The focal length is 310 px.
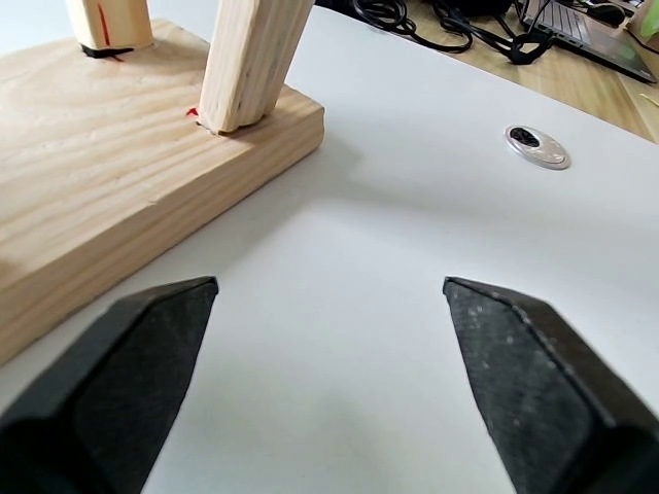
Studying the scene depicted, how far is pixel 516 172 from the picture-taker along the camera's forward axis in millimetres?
240

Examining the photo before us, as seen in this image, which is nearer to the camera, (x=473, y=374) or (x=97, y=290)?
(x=473, y=374)

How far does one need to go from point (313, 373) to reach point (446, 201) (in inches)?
5.56

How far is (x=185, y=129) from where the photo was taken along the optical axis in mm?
151

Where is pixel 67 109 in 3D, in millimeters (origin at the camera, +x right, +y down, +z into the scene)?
(-121, -72, 143)

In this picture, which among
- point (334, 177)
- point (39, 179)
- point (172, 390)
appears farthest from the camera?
point (334, 177)

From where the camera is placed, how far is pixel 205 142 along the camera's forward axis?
0.149 m

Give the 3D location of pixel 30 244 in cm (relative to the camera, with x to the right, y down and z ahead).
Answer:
(-9.9, -0.7, 10.3)

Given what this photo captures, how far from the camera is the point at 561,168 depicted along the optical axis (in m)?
0.255

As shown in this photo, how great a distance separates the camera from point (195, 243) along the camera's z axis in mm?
148

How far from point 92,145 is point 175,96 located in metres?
0.054

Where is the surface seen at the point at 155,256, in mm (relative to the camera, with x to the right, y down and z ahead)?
(-76, -4, 138)

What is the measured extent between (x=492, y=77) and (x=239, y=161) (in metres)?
0.324

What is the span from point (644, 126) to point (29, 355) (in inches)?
24.08

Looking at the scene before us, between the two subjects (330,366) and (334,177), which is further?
(334,177)

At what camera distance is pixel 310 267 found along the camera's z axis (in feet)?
0.504

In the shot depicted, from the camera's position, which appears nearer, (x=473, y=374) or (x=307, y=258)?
(x=473, y=374)

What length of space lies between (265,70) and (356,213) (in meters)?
0.084

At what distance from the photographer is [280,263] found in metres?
0.151

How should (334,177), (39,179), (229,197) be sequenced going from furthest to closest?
1. (334,177)
2. (229,197)
3. (39,179)

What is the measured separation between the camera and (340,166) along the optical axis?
202 mm

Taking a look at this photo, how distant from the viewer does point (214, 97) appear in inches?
5.82

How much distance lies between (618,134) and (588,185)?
0.141m
